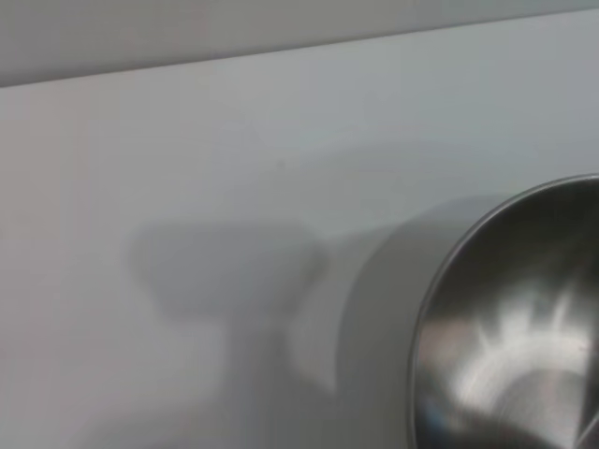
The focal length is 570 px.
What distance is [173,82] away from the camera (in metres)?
0.388

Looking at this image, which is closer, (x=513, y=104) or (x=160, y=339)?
(x=160, y=339)

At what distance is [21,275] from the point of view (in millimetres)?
325

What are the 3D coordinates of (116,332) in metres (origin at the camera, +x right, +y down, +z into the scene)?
(-0.097, 0.058, 0.314)

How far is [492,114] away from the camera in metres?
0.389

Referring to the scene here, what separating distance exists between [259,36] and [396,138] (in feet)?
0.382

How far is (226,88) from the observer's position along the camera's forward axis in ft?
1.271

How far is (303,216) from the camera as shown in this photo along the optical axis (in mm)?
348

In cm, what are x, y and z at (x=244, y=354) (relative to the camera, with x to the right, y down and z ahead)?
(-2.6, 7.0, 31.2)

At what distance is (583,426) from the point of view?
30.5 centimetres

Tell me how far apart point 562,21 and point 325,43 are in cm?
18.4

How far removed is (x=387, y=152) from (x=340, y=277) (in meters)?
0.094

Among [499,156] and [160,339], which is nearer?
[160,339]

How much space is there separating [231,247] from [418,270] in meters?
0.111

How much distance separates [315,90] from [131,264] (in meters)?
0.170

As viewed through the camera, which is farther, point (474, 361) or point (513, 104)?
point (513, 104)

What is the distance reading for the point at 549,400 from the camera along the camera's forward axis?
0.308 m

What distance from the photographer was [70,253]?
333 mm

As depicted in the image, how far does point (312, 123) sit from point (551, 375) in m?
0.208

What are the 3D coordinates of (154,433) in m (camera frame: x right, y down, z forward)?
(-0.070, 0.105, 0.293)

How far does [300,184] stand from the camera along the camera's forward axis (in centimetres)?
35.7
